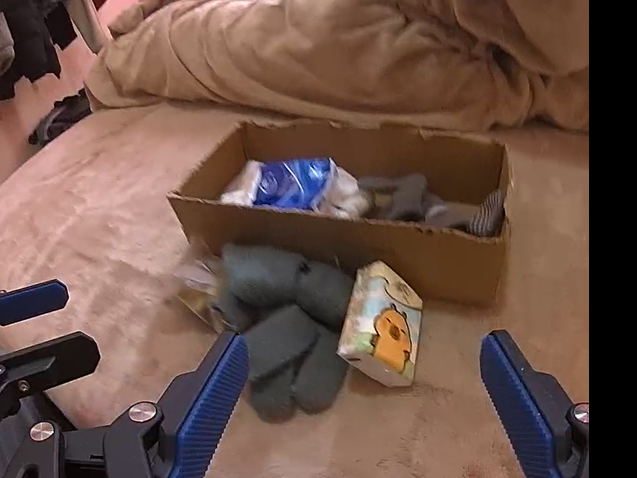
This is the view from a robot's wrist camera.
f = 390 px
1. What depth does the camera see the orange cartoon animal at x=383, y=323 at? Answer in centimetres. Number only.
20.7
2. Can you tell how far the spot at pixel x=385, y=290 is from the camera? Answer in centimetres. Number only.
22.1
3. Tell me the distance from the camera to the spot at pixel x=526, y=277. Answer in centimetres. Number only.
24.8
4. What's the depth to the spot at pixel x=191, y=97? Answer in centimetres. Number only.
65.3
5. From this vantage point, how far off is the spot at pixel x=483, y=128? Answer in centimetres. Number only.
41.7
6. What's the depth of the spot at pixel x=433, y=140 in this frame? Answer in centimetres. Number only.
29.7
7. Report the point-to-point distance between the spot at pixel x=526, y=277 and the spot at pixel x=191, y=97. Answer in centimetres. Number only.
61.5
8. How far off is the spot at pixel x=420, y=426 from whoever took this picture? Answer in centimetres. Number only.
19.7
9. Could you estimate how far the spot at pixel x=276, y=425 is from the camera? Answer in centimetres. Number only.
22.2
